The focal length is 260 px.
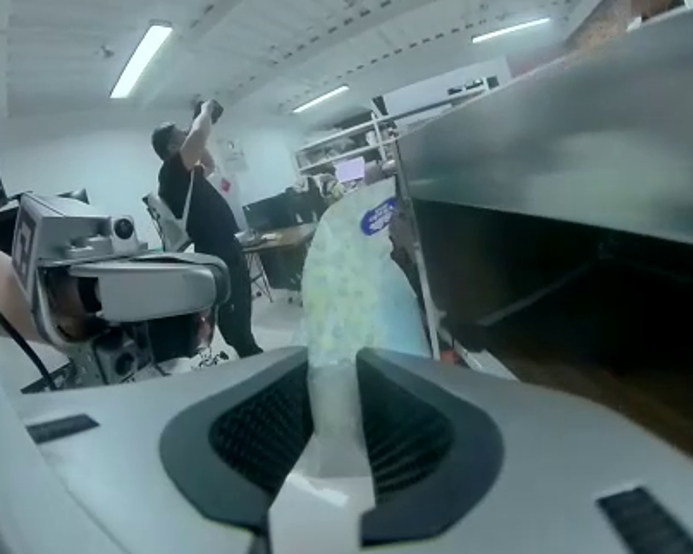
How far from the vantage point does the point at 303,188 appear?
335.7 centimetres

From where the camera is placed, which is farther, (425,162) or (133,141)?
(133,141)

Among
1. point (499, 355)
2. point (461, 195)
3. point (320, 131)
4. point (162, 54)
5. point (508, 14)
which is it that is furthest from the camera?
point (320, 131)

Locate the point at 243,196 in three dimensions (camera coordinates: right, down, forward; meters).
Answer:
(-1.509, -1.113, 3.472)

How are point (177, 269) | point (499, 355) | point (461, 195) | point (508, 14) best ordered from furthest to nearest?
point (508, 14) > point (499, 355) > point (461, 195) > point (177, 269)

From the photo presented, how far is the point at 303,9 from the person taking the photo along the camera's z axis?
1.64 metres

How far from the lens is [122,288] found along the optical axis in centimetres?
11.1

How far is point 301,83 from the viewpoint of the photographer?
3219mm

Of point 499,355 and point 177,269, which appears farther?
point 499,355

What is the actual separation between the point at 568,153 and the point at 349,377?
5.58 inches

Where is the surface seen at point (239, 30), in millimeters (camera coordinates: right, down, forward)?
(-1082, -2354, 1696)

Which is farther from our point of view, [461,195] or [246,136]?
[246,136]

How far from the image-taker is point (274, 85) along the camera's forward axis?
9.957 ft

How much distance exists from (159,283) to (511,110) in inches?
8.30

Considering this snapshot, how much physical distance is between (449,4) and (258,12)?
6.976 ft

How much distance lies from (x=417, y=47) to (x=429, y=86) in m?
0.62

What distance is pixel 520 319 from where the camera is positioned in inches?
14.74

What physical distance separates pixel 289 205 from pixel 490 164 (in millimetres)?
2646

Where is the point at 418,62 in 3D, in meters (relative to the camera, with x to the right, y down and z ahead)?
(1.090, -3.044, 2.861)

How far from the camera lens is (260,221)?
2.70 m

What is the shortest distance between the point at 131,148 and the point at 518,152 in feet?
11.96

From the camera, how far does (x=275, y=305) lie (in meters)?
2.59

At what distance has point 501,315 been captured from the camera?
39.6cm
